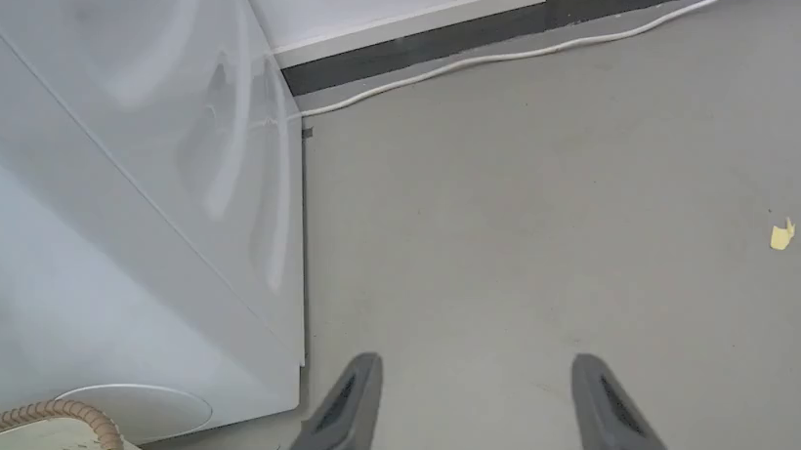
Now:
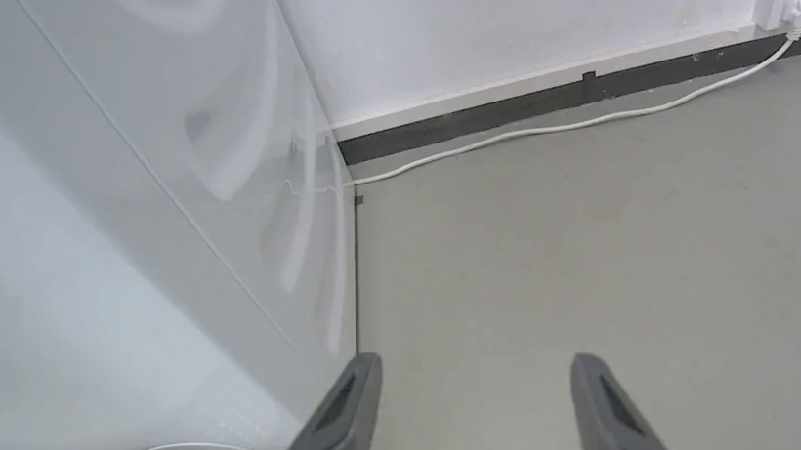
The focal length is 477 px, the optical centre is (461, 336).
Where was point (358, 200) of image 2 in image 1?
[306, 133]
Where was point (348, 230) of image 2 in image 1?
[293, 164]
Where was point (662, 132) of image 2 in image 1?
[628, 59]
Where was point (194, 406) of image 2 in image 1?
[106, 341]
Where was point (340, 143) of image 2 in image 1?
[284, 71]
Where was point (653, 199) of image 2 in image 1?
[616, 129]
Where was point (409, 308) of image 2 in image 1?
[360, 247]
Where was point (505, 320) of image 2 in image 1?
[461, 257]
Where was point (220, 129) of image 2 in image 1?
[119, 24]
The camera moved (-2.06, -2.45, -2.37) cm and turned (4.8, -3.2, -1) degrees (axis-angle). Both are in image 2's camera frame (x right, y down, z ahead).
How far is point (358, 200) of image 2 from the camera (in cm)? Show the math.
In image 1: (306, 133)
Lens distortion: small
With the camera's turn undone = (306, 133) rotated by (-4.8, 3.2, 1) degrees = (342, 179)
Disparity in y = 179 - 200 = -21 px
Pixels from centre = 179 - 336 = -157 px
Depth = (focal length * move down - pixels from centre * move ahead) / disparity = (477 * (-2.45) - (-157) * (-2.37)) / (-21) = (-1168.65 - 372.09) / (-21) = -1540.74 / (-21) = 73.4 cm
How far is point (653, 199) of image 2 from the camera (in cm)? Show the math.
In image 1: (616, 129)
Lens distortion: small
With the camera's turn undone = (616, 129) rotated by (-4.8, 3.2, 1) degrees = (644, 174)
Disparity in y = 174 - 199 = -25 px
Pixels from centre = 174 - 336 = -162 px
Depth = (focal length * move down - pixels from centre * move ahead) / disparity = (477 * (-2.45) - (-162) * (-2.37)) / (-25) = (-1168.65 - 383.94) / (-25) = -1552.59 / (-25) = 62.1 cm
